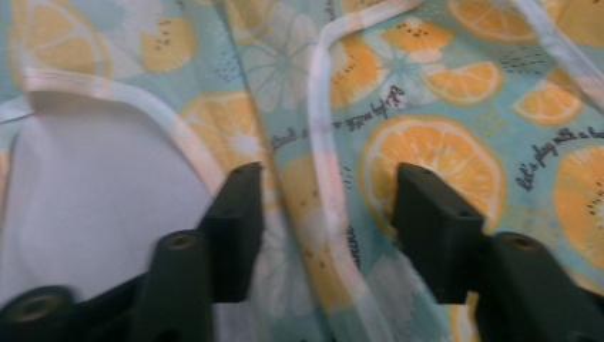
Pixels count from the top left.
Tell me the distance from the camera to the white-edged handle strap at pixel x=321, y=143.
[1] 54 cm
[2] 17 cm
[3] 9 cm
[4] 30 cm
3
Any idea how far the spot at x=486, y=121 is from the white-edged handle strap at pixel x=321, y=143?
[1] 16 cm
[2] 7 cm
2
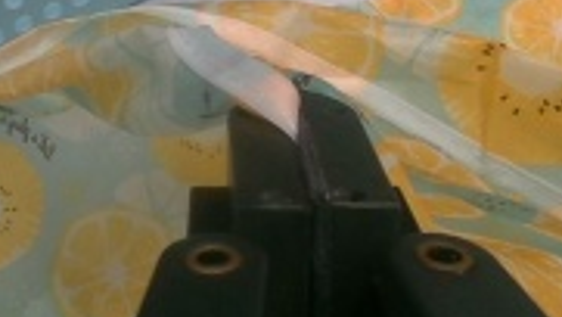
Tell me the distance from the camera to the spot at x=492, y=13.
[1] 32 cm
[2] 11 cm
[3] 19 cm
1
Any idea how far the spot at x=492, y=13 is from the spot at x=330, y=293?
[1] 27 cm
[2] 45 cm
1
